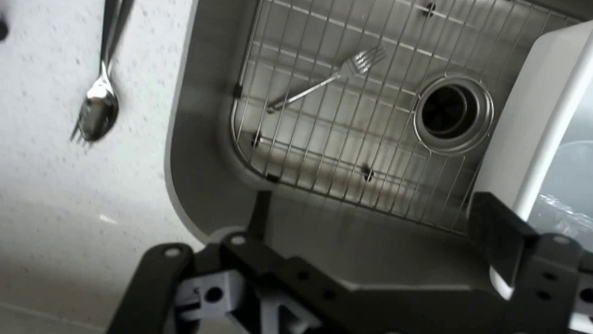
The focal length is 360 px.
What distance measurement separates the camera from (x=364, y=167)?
59.7 cm

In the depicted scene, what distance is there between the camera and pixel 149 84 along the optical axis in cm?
33.3

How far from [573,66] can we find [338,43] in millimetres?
288

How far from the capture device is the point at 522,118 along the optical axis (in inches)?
18.38

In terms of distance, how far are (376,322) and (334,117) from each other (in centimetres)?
51.3

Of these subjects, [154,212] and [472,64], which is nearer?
[154,212]

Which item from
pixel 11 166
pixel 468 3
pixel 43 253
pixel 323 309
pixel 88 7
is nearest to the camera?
pixel 323 309

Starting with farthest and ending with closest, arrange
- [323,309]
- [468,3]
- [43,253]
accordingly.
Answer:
[468,3]
[43,253]
[323,309]

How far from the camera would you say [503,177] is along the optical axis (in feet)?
1.556

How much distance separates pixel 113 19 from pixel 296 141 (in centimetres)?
32.2

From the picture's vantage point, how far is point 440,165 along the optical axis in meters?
0.592

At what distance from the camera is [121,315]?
8.5cm

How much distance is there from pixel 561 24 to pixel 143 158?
585 millimetres

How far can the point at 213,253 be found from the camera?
117 millimetres

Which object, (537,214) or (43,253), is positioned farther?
(537,214)

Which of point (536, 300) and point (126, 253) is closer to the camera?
point (536, 300)

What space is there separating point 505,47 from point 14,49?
1.963ft

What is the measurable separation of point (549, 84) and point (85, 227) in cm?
53.4

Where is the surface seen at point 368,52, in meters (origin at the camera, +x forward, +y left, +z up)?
(0.533, -0.105, 0.168)

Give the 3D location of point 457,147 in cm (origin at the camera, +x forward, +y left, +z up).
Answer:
(58.6, -26.0, 3.1)

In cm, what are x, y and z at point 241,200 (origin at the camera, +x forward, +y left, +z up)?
(51.2, 7.8, -4.7)

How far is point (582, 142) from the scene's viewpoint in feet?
1.664

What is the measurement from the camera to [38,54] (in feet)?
1.075
